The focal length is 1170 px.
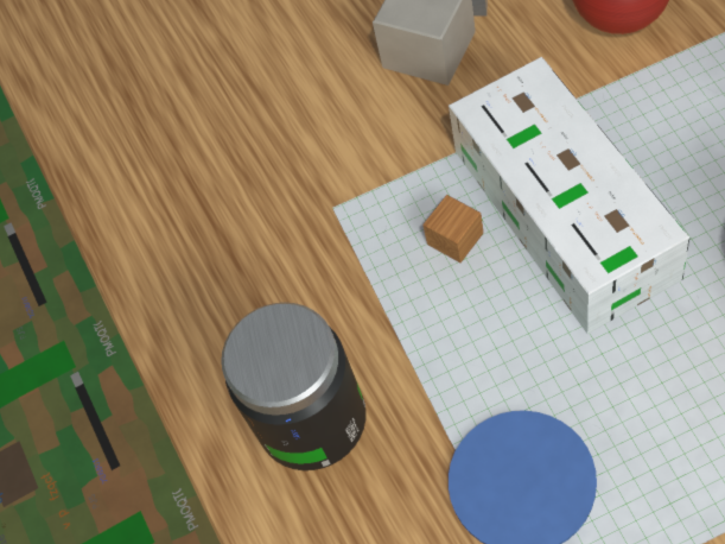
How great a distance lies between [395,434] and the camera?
71.2cm

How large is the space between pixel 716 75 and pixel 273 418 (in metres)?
0.399

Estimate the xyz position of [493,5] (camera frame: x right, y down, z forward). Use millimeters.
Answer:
(97, -198, 865)

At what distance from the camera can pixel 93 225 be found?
0.824 m

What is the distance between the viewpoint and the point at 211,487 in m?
0.714

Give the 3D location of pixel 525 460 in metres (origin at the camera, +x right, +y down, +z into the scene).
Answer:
(0.096, 0.111, 0.684)

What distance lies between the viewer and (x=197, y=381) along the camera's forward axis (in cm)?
75.1

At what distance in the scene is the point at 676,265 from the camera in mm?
706

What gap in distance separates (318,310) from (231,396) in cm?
12.7

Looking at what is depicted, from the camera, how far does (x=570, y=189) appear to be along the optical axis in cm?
71.1

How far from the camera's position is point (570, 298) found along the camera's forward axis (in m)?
0.717

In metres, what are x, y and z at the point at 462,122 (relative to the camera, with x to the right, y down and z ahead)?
(0.064, -0.096, 0.749)

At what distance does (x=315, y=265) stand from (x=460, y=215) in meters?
0.105

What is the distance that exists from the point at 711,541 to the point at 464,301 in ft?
0.691

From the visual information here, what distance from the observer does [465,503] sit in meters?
0.677

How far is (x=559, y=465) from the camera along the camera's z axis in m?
0.679
